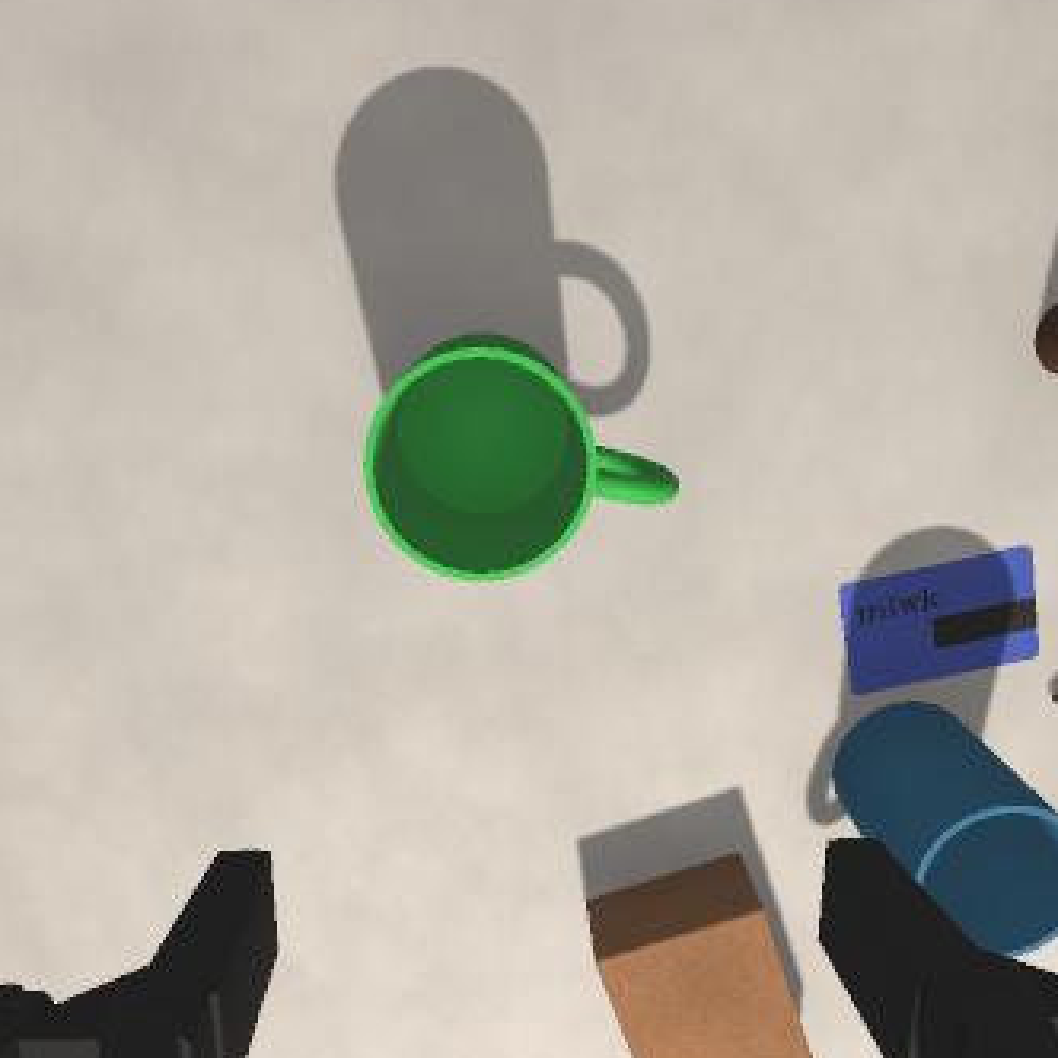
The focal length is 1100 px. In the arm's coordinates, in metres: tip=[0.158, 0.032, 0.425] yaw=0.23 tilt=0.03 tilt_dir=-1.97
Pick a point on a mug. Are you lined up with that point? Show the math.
Mug: at (492, 460)
Spot straight below the gripper: (512, 485)
Error right in the image ≈ -0.008 m
Error up in the image ≈ 0.011 m
Image right, in the arm's axes = (cos(yaw), sin(yaw)) = (cos(0.23), sin(0.23)) = (0.974, 0.228)
Image up, in the arm's axes = (-sin(yaw), cos(yaw)) = (-0.228, 0.974)
Move = error right * image right + error up * image up = -0.008 * (0.974, 0.228) + 0.011 * (-0.228, 0.974) = (-0.010, 0.009) m
Goal = tip + move = (0.158, 0.032) + (-0.010, 0.009) = (0.148, 0.041) m
Length of the move = sqrt((-0.010)^2 + 0.009^2) = 0.013 m
Lined up (within 0.02 m)? 0.013 < 0.02, so yes
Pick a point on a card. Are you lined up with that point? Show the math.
Card: at (941, 619)
Spot straight below the gripper: (512, 485)
Error right in the image ≈ 0.195 m
Error up in the image ≈ -0.063 m
Image right, in the arm's axes = (cos(yaw), sin(yaw)) = (cos(0.23), sin(0.23)) = (0.974, 0.228)
Image up, in the arm's axes = (-sin(yaw), cos(yaw)) = (-0.228, 0.974)
Move = error right * image right + error up * image up = 0.195 * (0.974, 0.228) + (-0.063) * (-0.228, 0.974) = (0.204, -0.017) m
Goal = tip + move = (0.158, 0.032) + (0.204, -0.017) = (0.362, 0.015) m
Length of the move = sqrt(0.204^2 + (-0.017)^2) = 0.205 m
Lined up (within 0.02 m)? 0.205 >= 0.02, so no
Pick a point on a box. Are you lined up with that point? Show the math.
Box: at (702, 1002)
Spot straight below the gripper: (512, 485)
Error right in the image ≈ 0.085 m
Error up in the image ≈ -0.228 m
Image right, in the arm's axes = (cos(yaw), sin(yaw)) = (cos(0.23), sin(0.23)) = (0.974, 0.228)
Image up, in the arm's axes = (-sin(yaw), cos(yaw)) = (-0.228, 0.974)
Move = error right * image right + error up * image up = 0.085 * (0.974, 0.228) + (-0.228) * (-0.228, 0.974) = (0.135, -0.203) m
Goal = tip + move = (0.158, 0.032) + (0.135, -0.203) = (0.293, -0.171) m
Length of the move = sqrt(0.135^2 + (-0.203)^2) = 0.244 m
Lined up (within 0.02 m)? 0.244 >= 0.02, so no
